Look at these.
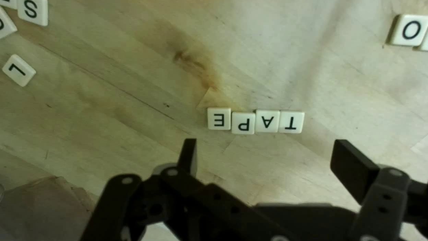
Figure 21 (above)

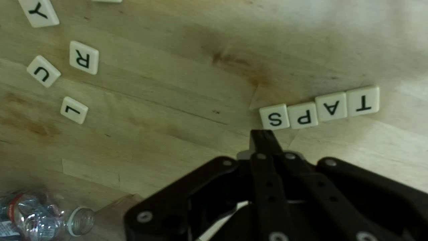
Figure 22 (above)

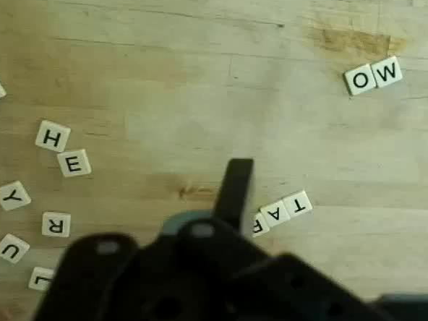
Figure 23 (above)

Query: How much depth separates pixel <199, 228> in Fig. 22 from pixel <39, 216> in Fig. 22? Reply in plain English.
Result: The gap is 14.7cm.
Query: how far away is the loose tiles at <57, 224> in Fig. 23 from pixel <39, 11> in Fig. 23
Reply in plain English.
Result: Somewhere around 15.5cm.
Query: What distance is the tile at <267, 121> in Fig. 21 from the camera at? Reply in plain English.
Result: 20.0cm from the camera.
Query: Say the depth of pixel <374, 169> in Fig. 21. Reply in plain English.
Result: Somewhere near 12.3cm.
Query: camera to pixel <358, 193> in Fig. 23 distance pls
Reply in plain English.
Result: The camera is 40.9cm from pixel <358, 193> in Fig. 23.
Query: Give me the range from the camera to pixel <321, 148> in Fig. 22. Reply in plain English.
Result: That's 18.9cm.
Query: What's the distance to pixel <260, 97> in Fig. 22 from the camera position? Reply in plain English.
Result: It's 17.2cm away.
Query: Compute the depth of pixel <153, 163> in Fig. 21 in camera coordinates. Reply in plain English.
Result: Its depth is about 23.3cm.
